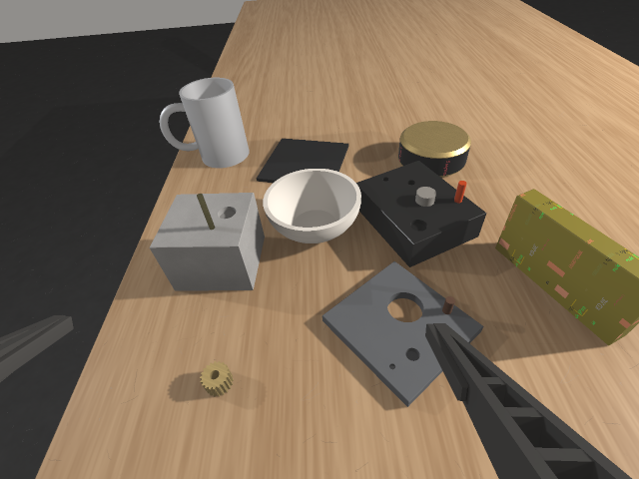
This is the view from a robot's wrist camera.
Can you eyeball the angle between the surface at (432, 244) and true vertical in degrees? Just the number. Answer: 0
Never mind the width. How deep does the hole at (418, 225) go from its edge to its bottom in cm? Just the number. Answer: 0.5
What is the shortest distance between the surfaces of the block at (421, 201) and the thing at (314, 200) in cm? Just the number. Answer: 0.6
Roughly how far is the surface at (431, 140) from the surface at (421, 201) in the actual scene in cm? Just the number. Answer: 12.3
